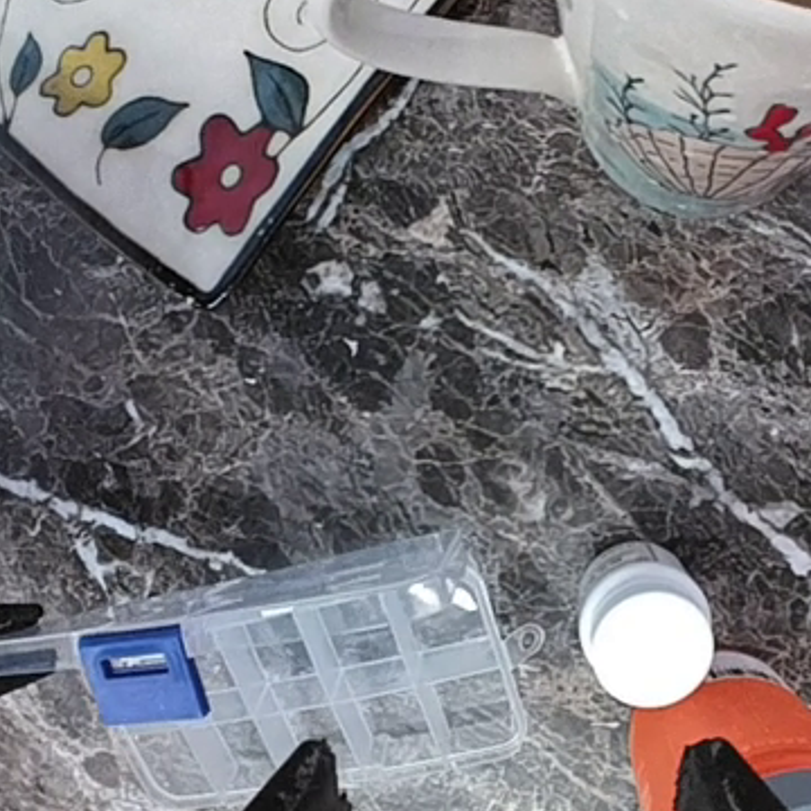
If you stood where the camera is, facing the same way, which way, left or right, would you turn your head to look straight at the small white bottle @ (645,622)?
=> right
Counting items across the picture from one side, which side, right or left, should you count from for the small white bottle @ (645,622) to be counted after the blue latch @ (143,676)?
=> left
